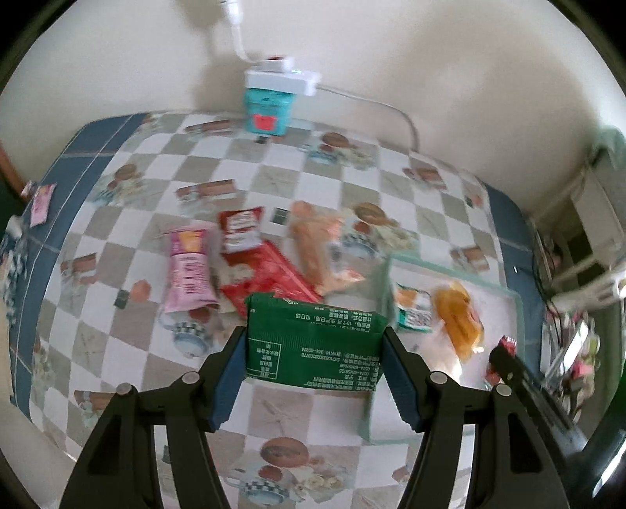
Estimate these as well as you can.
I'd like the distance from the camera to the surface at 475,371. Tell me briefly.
The surface at 475,371 is at a depth of 10.8 inches.
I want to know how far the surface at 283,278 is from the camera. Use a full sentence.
As far as I can tell, the surface at 283,278 is 8.5 inches from the camera.
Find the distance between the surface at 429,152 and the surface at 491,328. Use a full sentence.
Taking depth into account, the surface at 429,152 and the surface at 491,328 are 14.9 inches apart.
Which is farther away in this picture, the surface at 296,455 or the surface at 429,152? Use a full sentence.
Measured from the camera, the farther of the surface at 296,455 and the surface at 429,152 is the surface at 429,152.
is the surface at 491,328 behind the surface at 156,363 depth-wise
yes
